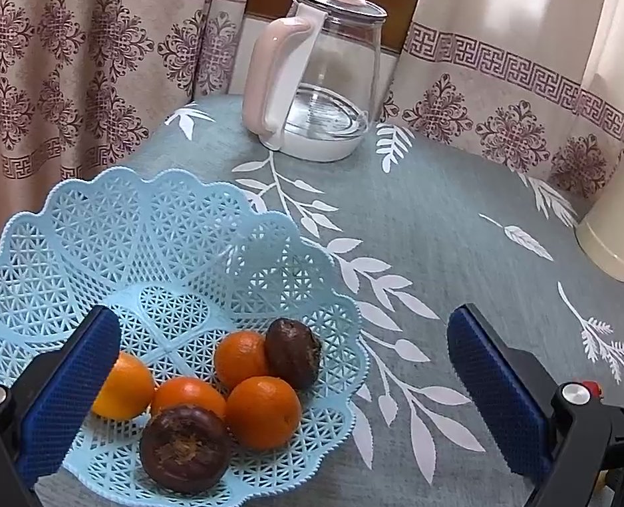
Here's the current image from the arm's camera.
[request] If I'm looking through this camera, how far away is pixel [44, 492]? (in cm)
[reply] 15 cm
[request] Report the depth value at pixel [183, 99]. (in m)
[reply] 0.63 m
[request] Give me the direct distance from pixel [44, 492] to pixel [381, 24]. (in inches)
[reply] 20 in
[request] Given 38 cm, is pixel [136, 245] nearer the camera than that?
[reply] yes
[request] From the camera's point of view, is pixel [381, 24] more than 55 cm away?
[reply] no
